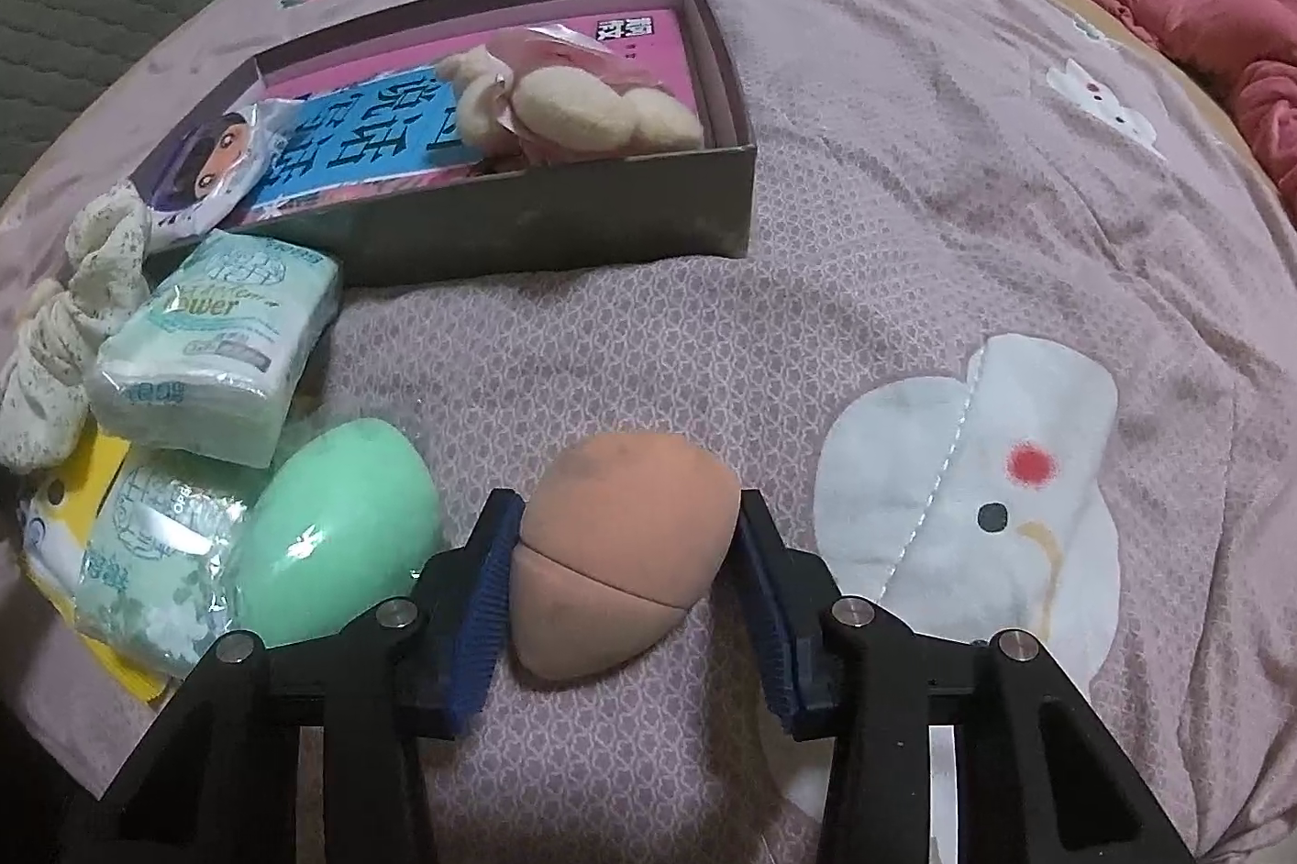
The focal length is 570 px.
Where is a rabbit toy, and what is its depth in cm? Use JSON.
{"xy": [577, 105], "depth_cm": 12.3}
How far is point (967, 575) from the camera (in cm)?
10.1
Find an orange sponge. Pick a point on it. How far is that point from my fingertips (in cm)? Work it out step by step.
Where the fingertips would meet: pixel (635, 514), depth ≈ 12.9 cm
Orange sponge: pixel (623, 550), depth ≈ 9.4 cm
Ahead = object depth − fingertip depth = 9.4 − 12.9 = -3.5 cm
Right of the fingertips ≈ -0.2 cm
Down from the fingertips ≈ -0.3 cm
Total distance = √(ahead² + right² + down²) = √((-3.5)² + (-0.2)² + (-0.3)²) = 3.5 cm
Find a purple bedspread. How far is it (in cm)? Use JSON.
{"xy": [962, 206], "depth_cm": 17.8}
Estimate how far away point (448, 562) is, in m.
0.090
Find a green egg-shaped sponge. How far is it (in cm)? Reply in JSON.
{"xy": [338, 537], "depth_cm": 9.2}
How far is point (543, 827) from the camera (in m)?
0.082
